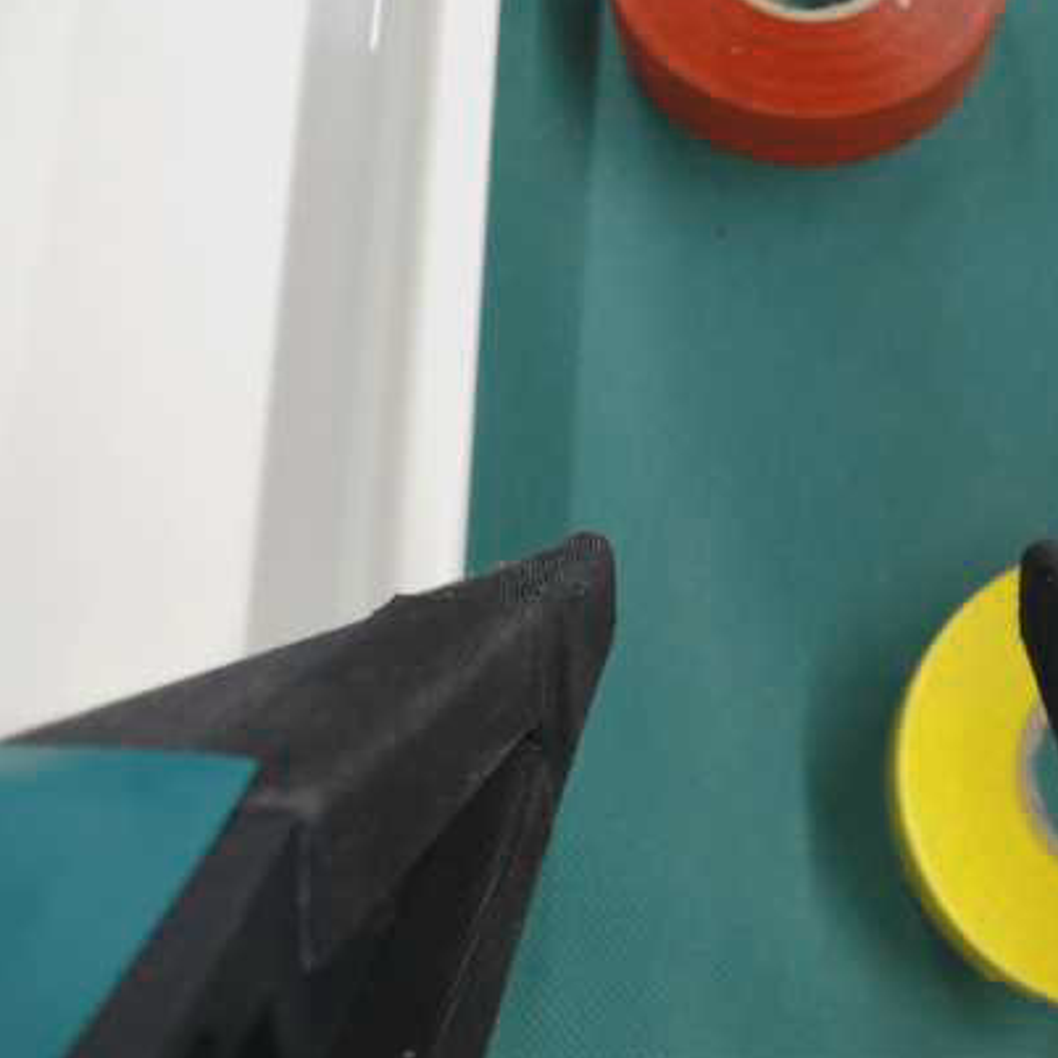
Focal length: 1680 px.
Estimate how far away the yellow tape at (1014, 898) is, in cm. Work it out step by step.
Real size ≈ 5.6 cm
Edge pixels: (939, 637), (1034, 995)
Size in pixels = √((1034 - 939)² + (995 - 637)²) = 370 px
Distance from the camera = focal length × real size / size in pixels = 1680 × 5.6 / 370 = 25.4 cm
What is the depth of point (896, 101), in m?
0.29
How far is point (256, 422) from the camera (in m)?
0.29
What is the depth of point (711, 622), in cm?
28.3
